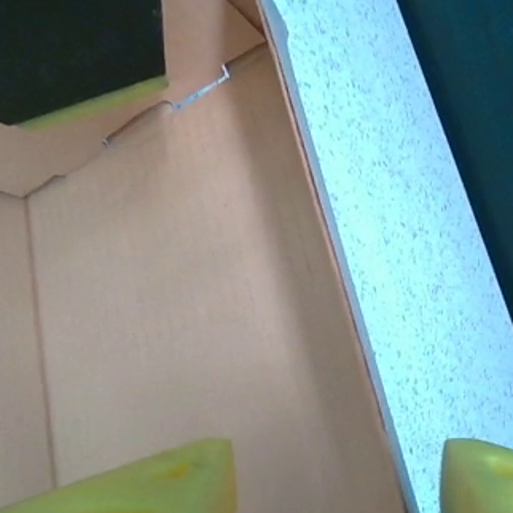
The left-right offset of the box at (129, 295) with respect to the end effector is two inches left.
Along where the gripper points, the separation between its tips and the box at (129, 295) is three inches.
